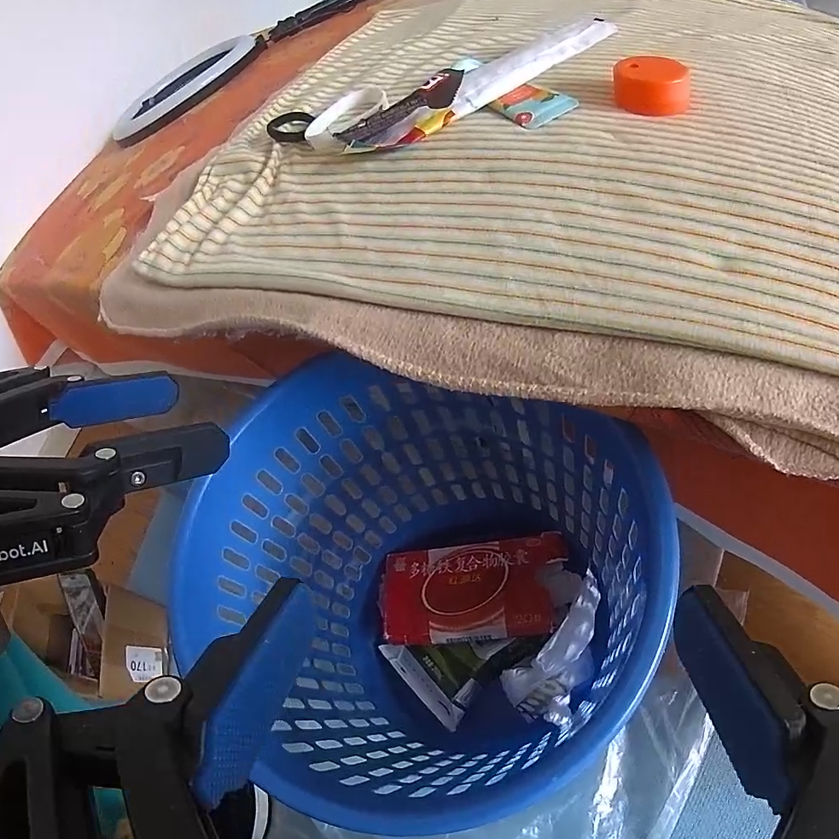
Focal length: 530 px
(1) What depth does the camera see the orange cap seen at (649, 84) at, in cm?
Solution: 22.7 centimeters.
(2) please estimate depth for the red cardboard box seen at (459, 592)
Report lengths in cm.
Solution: 40.1 centimeters.
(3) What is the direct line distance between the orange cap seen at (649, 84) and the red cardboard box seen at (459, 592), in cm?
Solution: 37.4 centimeters.
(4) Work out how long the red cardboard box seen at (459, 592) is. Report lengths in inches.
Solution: 5.1 inches.
